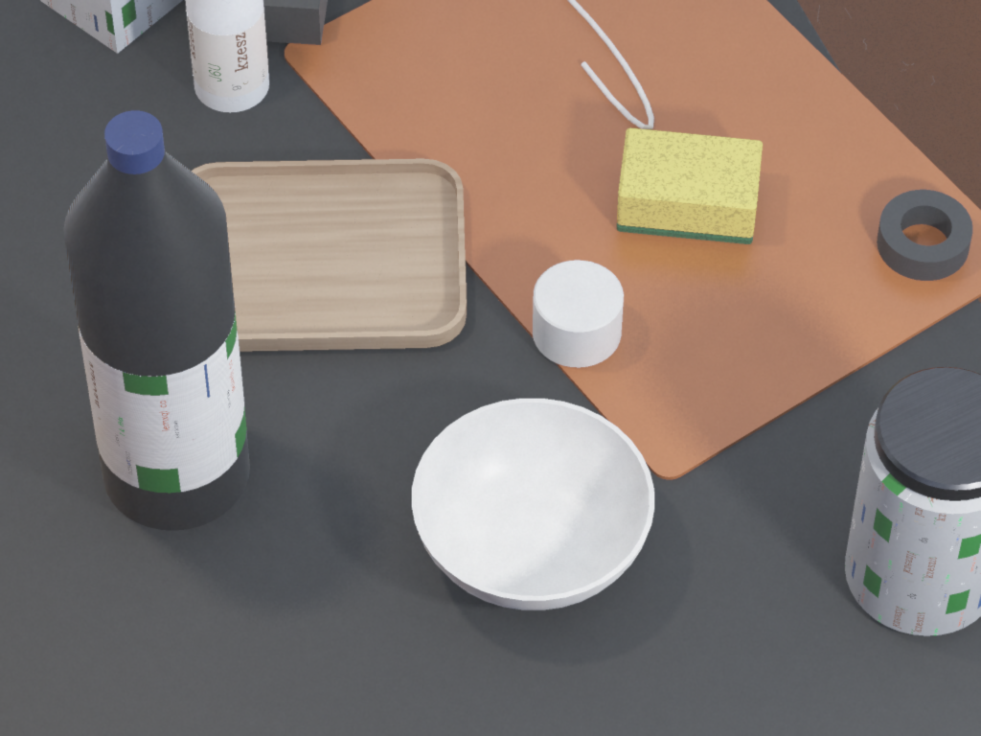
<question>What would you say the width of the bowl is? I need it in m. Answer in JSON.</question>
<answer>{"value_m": 0.14}</answer>
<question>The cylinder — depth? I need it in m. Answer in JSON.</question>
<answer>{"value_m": 1.98}</answer>
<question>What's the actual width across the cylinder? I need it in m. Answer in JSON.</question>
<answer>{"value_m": 0.05}</answer>
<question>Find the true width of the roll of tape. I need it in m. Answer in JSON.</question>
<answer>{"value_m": 0.06}</answer>
